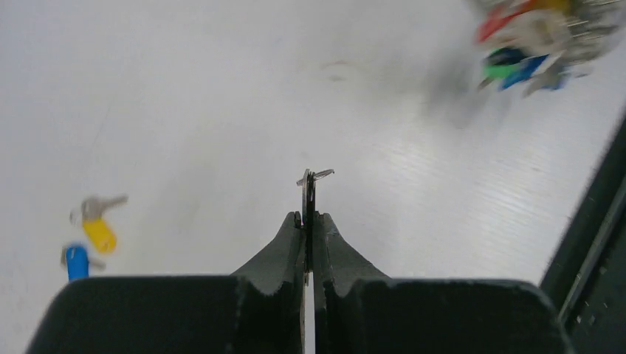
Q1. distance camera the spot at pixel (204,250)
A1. From where the picture was taken, the spot at pixel (204,250) is about 31.0 centimetres away.

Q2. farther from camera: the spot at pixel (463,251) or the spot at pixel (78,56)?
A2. In terms of distance to the camera, between the spot at pixel (463,251) and the spot at pixel (78,56) the larger belongs to the spot at pixel (78,56).

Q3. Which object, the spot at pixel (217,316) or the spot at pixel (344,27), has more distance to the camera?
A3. Comparing how far the spot at pixel (217,316) and the spot at pixel (344,27) are from the camera, the farther is the spot at pixel (344,27).

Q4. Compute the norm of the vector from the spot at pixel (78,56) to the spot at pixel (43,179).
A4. distance from the spot at pixel (78,56) to the spot at pixel (43,179) is roughly 14.0 centimetres

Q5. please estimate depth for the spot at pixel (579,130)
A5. The distance from the camera to the spot at pixel (579,130) is 26.2 centimetres.

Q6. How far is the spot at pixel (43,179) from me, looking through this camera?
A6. The camera is separated from the spot at pixel (43,179) by 34.4 centimetres.

